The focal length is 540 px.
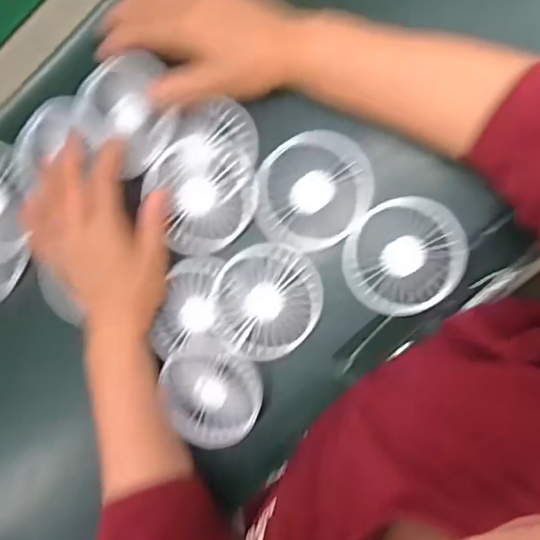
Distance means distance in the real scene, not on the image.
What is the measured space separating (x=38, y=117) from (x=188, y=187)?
0.463ft

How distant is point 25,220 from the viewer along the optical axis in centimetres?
48.3

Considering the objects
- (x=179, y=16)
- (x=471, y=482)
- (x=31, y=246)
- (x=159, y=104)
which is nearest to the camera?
(x=471, y=482)

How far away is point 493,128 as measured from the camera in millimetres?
363

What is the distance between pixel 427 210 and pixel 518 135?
3.94 inches

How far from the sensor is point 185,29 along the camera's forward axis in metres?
0.398

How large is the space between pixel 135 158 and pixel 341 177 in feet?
0.566

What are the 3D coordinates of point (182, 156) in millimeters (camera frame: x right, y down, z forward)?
(-71, -92, 451)

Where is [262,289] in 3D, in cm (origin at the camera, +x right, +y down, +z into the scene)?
(-0.6, 1.7, 45.1)

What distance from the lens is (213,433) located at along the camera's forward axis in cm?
48.1

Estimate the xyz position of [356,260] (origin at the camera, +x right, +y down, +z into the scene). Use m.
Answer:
(0.070, -0.008, 0.440)

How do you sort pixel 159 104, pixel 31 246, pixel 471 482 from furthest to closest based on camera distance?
pixel 31 246 → pixel 159 104 → pixel 471 482

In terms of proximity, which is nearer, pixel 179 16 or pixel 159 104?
pixel 179 16

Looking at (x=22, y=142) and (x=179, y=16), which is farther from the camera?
(x=22, y=142)

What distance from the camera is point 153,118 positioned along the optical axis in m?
0.452

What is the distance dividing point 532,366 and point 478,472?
0.246 ft

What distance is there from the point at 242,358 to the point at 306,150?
17.9 cm

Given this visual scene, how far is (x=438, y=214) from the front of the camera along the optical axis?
428mm

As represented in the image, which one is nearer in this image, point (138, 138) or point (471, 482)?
point (471, 482)

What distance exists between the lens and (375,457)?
1.048ft

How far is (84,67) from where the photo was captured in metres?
0.467

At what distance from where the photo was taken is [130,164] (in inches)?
18.20

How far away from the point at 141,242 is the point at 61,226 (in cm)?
7.3
